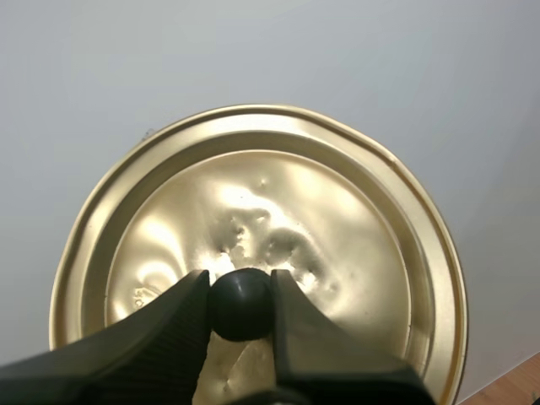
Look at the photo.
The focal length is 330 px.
[request] What's the camera's distance to pixel (517, 176)?
[reply] Approximately 427 millimeters
[request] Distance between pixel (363, 110) and pixel (411, 90) please
[reply] Approximately 60 millimeters
[request] Is pixel (11, 102) located more distant from the camera compared to pixel (411, 90)? Yes or no?
[reply] No
[request] How far back from the lens is pixel (363, 110)?
[reply] Approximately 356 millimeters
